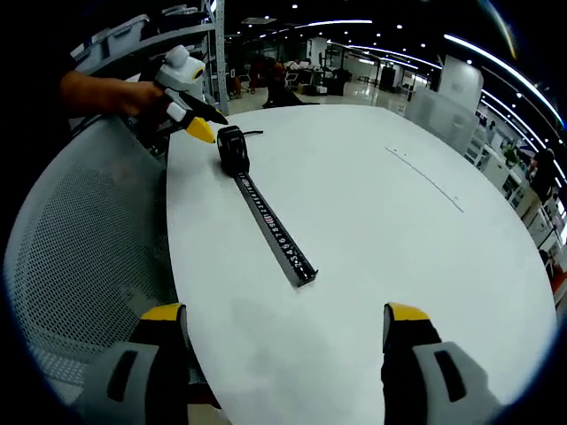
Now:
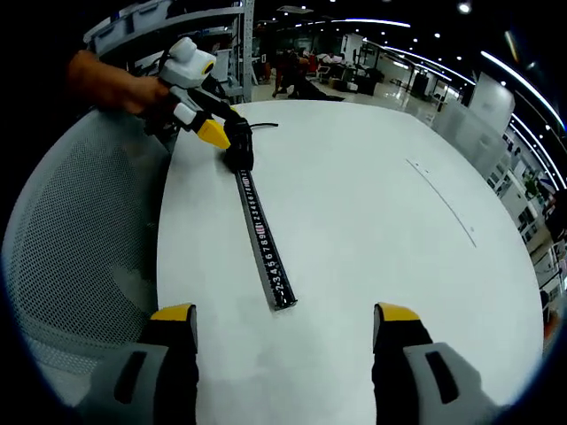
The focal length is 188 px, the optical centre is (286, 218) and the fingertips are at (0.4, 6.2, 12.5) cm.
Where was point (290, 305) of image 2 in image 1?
[311, 279]
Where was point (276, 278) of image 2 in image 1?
[293, 257]
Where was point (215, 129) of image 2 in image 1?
[204, 128]
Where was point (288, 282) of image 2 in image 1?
[305, 258]
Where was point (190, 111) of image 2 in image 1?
[181, 109]
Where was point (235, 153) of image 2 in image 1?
[231, 158]
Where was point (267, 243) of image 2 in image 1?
[278, 230]
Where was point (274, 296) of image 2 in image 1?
[295, 273]
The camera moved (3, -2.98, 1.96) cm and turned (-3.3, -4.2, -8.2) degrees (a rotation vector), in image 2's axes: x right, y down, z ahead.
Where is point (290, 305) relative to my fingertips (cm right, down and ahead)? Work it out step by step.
Match in image 1: (311, 279)
Lens distortion: too large to triangulate
Depth by eye ≈ 18.8 cm
Right of the camera ≈ 0.4 cm
Down from the camera ≈ 9.4 cm
From the fingertips = (right, down, depth) - fingertips = (0.4, 9.4, 18.8) - (0.4, 6.2, 12.5) = (0.0, 3.2, 6.3) cm
Is that point where the fingertips would close? no
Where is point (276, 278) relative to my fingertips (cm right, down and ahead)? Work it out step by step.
Match in image 1: (293, 257)
Lens distortion: small
Without the rotation = (293, 257) rotated by (3.3, 4.2, 8.2) degrees = (302, 248)
Disparity in y = 248 - 278 = -30 px
Pixels from centre = 248 - 218 = 30 px
Depth = (focal length × move down - pixels from centre × move ahead) / disparity = (188 × (-2.98) - 30 × 1.96) / (-30) = (-560.24 - 58.8) / (-30) = -619.04 / (-30) = 20.6 cm
Right of the camera ≈ -1.1 cm
Down from the camera ≈ 6.8 cm
From the fingertips = (right, down, depth) - fingertips = (-1.1, 6.8, 20.6) - (0.4, 6.2, 12.5) = (-1.5, 0.6, 8.1) cm
Is that point where the fingertips would close? no
